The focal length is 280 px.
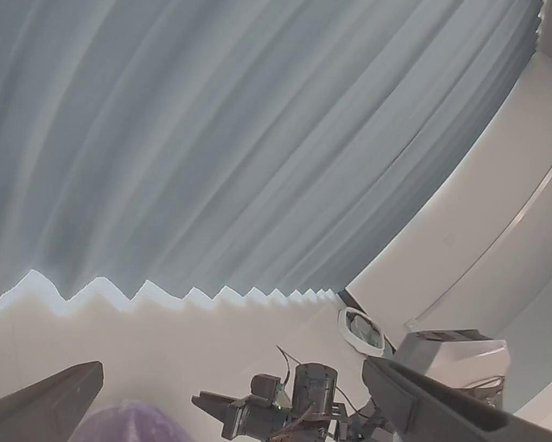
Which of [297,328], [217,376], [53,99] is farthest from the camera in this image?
[297,328]

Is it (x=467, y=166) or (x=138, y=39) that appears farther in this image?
(x=467, y=166)

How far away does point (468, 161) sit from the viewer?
190.0 centimetres

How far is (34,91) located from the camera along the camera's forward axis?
0.310m

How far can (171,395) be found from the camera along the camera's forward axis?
67.0 centimetres

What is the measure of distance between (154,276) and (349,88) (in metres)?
0.840

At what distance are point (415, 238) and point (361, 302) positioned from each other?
0.654 meters

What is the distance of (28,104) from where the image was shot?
0.317m

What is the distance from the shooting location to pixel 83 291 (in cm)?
71.2

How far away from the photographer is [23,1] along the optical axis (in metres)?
0.246

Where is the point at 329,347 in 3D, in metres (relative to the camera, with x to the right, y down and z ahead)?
(0.323, 0.717, 1.534)

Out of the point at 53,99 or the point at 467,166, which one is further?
the point at 467,166

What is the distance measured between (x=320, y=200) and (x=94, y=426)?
3.159 ft

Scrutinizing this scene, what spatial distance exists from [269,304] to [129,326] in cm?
81.0

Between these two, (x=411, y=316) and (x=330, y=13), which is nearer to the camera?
(x=330, y=13)

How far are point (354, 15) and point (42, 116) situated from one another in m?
0.692

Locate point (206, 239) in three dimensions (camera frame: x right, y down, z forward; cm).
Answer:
(-21.9, 5.9, 86.4)

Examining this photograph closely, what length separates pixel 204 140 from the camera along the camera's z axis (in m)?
0.644

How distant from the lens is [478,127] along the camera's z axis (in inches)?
66.32

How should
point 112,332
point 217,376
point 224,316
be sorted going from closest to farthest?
point 112,332, point 217,376, point 224,316

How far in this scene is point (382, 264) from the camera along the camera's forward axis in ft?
7.126

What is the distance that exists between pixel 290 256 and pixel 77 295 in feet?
2.862

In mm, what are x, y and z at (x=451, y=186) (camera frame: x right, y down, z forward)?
(1322, -259, 1961)
